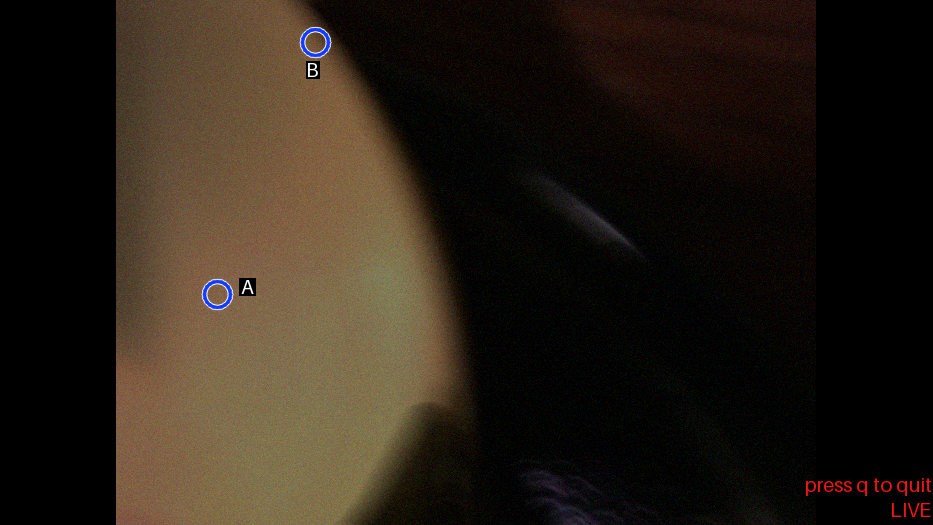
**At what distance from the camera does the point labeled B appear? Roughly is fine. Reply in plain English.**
In this image, the depth of the point labeled B is roughly 4 inches.

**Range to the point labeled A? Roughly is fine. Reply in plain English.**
From where the picture was taken, the point labeled A is about 5 inches away.

